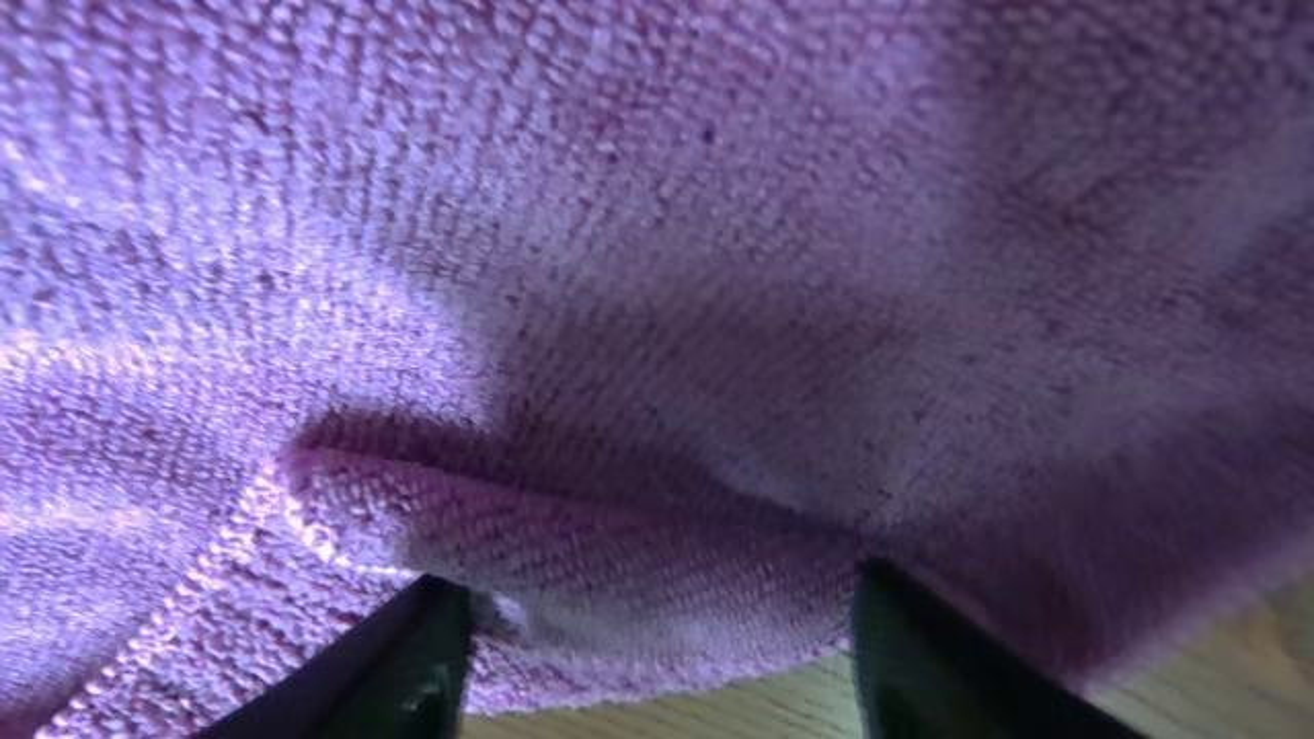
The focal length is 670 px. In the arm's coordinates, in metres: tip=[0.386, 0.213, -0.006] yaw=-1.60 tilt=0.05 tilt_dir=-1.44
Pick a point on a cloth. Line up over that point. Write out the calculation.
Cloth: pixel (612, 308)
Spot straight below the gripper: (649, 611)
Offset right in the image: about -0.004 m
Offset up in the image: about 0.047 m
Image right, in the arm's axes = (cos(yaw), sin(yaw)) = (cos(-1.60), sin(-1.60)) = (-0.029, -1.000)
Image up, in the arm's axes = (-sin(yaw), cos(yaw)) = (1.000, -0.029)
Move = offset right * image right + offset up * image up = -0.004 * (-0.029, -1.000) + 0.047 * (1.000, -0.029) = (0.047, 0.003) m
New position = tip + move = (0.386, 0.213) + (0.047, 0.003) = (0.433, 0.216) m
Distance to move = sqrt(0.047^2 + 0.003^2) = 0.047 m
Lined up before moving (within 0.02 m)? 0.047 >= 0.02, so no
